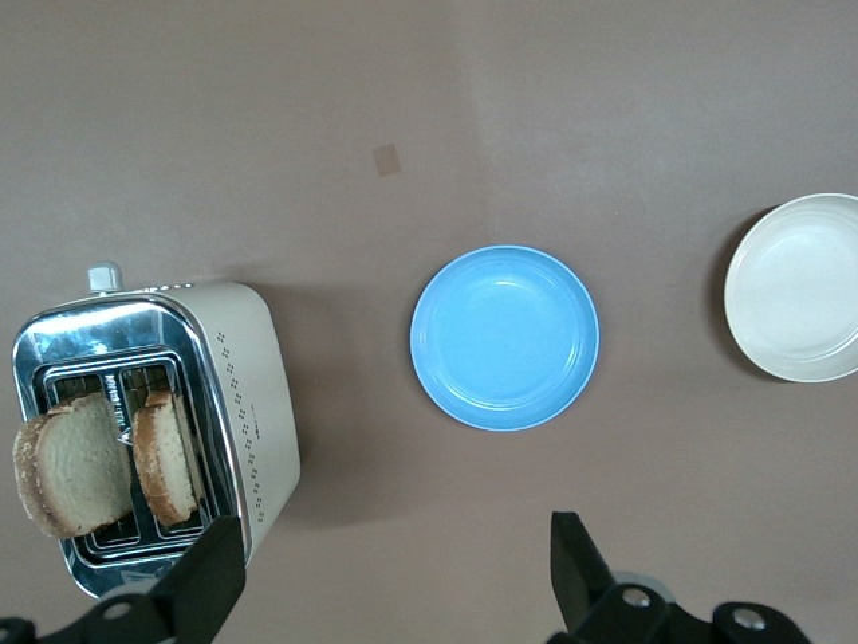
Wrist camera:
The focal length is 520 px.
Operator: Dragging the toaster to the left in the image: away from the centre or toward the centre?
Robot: away from the centre
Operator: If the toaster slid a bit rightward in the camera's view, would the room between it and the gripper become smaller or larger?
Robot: smaller
